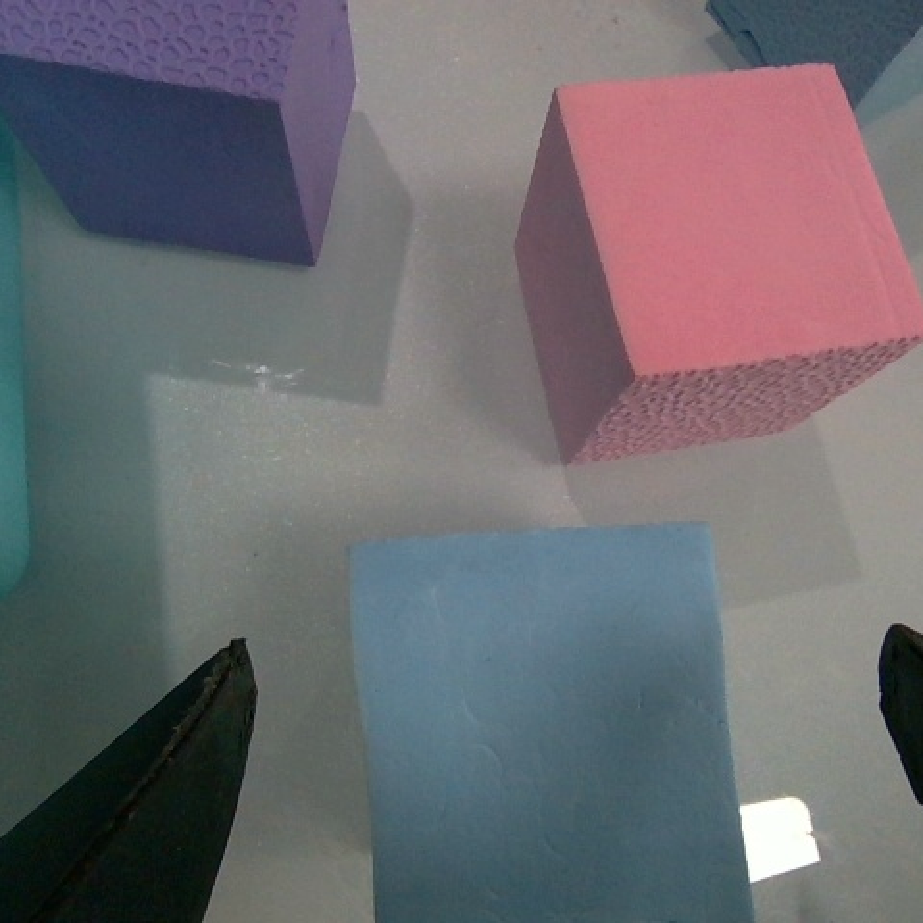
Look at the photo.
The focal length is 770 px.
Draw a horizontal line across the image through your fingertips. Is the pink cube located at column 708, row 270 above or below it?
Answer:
above
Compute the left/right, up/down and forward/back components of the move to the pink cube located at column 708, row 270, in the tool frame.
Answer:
3.4 centimeters right, then 3.2 centimeters up, then 6.2 centimeters forward
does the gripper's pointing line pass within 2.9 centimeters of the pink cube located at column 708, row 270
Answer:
no
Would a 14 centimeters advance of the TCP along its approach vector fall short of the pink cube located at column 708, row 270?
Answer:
no
